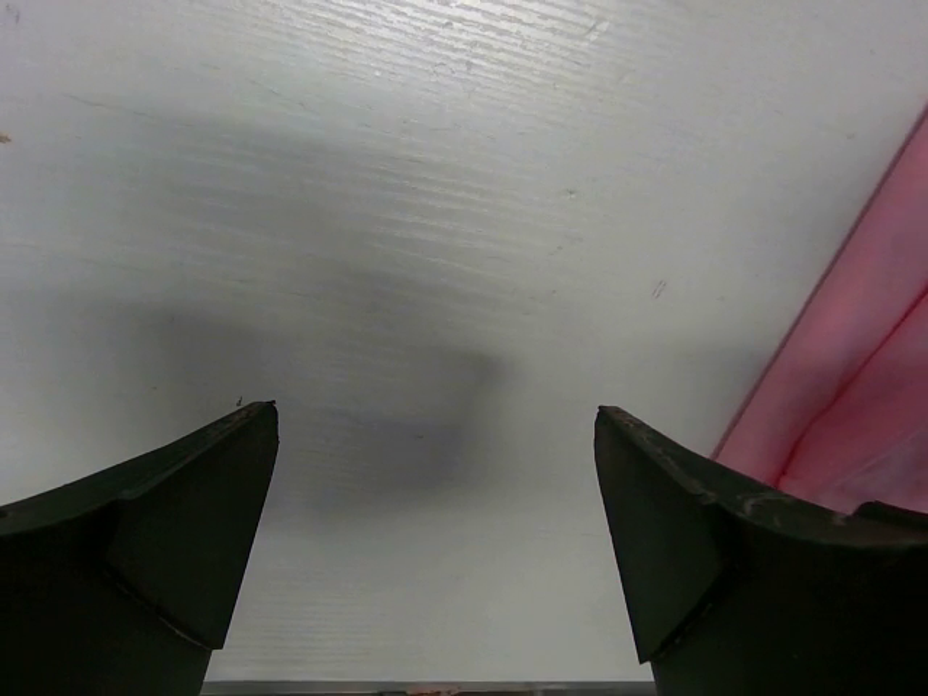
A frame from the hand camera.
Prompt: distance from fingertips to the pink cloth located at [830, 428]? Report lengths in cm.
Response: Straight-line range from the fingertips to the pink cloth located at [830, 428]: 17.7 cm.

